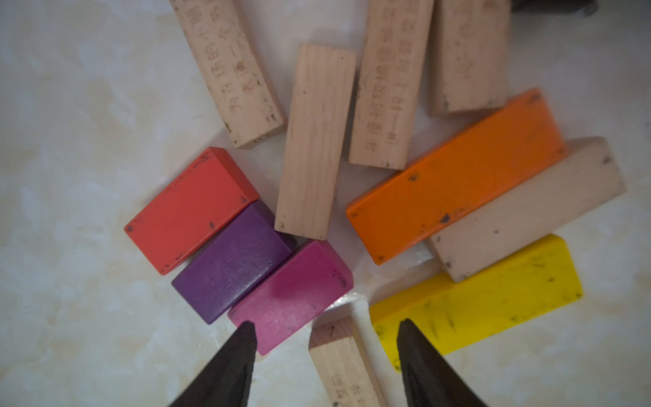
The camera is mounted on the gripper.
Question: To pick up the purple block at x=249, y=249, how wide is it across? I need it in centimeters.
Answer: ~3.0 centimeters

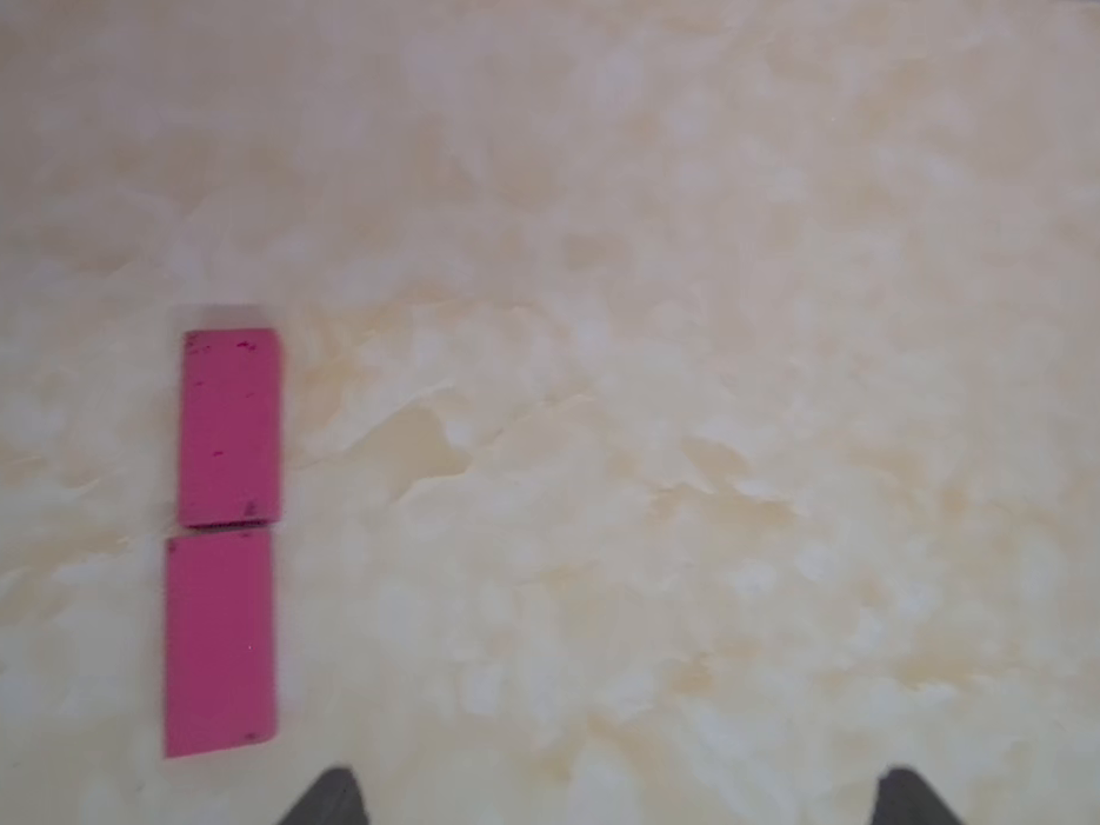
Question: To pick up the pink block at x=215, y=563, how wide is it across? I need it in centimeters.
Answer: ~3.1 centimeters

